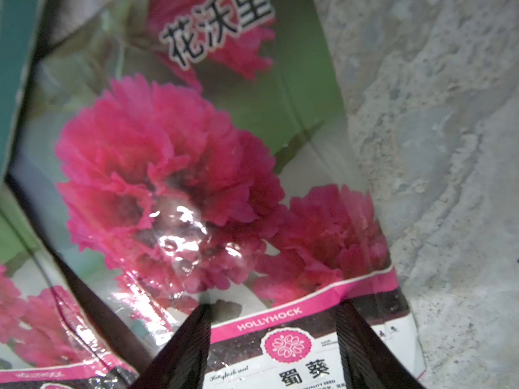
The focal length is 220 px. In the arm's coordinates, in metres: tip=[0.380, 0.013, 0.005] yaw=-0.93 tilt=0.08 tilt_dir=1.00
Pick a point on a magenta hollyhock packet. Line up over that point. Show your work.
Magenta hollyhock packet: at (187, 177)
Going straight down, the gripper lands at: (269, 316)
Error right in the picture ≈ -0.028 m
Error up in the picture ≈ 0.060 m
Picture right, in the arm's axes = (cos(yaw), sin(yaw)) = (cos(-0.93), sin(-0.93)) = (0.598, -0.802)
Picture up, in the arm's axes = (-sin(yaw), cos(yaw)) = (0.802, 0.598)
Move = error right × picture right + error up × picture up = -0.028 × (0.598, -0.802) + 0.060 × (0.802, 0.598) = (0.031, 0.058) m
Goal = tip + move = (0.380, 0.013) + (0.031, 0.058) = (0.411, 0.071) m
Length of the move = √(0.031² + 0.058²) = 0.066 m
Already lined up (within 0.02 m)? 0.066 ≥ 0.02, so no
